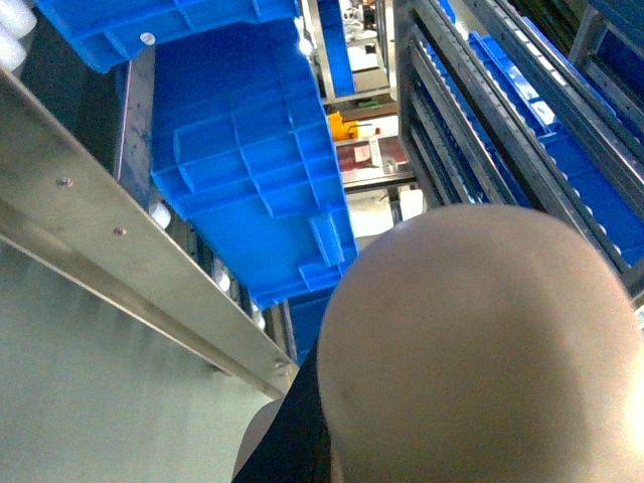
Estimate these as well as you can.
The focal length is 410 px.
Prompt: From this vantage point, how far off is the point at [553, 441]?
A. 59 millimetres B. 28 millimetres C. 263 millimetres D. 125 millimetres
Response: A

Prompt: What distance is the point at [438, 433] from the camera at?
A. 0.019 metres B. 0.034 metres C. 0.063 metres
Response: C

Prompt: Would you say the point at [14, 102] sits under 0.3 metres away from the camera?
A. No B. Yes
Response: B

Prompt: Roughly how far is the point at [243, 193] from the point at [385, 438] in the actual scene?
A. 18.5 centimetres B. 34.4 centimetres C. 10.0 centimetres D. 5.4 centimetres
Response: B

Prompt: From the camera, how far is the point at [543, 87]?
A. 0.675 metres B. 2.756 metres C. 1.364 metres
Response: A

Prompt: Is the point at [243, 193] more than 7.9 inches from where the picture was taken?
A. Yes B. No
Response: A

